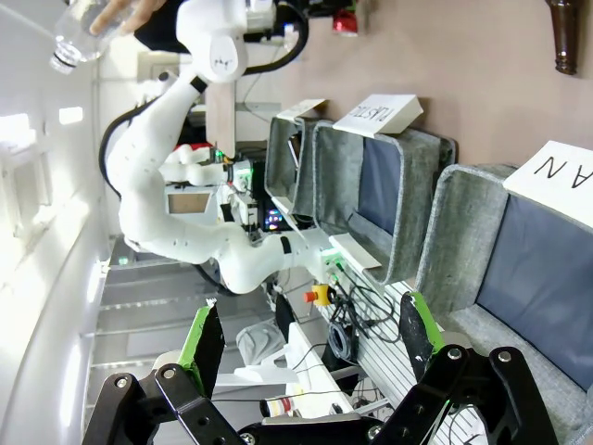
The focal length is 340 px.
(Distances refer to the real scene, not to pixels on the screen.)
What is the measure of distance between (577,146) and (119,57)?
5.764 meters

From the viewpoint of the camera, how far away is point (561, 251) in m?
0.294

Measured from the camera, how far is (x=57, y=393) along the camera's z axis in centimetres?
220.3

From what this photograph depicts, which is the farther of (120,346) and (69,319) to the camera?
(120,346)

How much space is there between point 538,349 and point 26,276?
3.053 metres

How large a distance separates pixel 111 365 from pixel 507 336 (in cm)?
383.0

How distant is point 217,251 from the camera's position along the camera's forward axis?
918 millimetres

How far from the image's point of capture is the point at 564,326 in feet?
0.944

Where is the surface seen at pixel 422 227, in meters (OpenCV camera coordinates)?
(0.181, -0.002, 0.461)

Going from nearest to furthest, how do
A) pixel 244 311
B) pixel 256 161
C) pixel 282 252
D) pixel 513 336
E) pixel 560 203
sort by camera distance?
pixel 560 203, pixel 513 336, pixel 282 252, pixel 256 161, pixel 244 311

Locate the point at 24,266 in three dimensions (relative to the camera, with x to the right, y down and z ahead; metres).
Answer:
(-2.186, 0.299, 2.081)

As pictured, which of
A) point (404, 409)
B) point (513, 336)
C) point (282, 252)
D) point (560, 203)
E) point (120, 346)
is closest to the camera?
point (404, 409)

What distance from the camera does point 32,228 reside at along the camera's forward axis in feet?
7.593

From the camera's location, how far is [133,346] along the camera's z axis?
3.452 metres

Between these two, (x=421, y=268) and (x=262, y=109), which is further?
(x=262, y=109)

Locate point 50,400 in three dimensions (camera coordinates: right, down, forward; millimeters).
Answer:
(-2072, 1438, 2037)

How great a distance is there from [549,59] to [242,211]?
1896 mm

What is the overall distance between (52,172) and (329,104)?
3.336 m

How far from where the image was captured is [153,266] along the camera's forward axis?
508.3cm

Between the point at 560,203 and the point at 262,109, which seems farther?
the point at 262,109

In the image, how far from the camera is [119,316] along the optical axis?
12.653 feet

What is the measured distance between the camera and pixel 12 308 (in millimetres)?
1773

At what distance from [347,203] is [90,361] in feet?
12.132
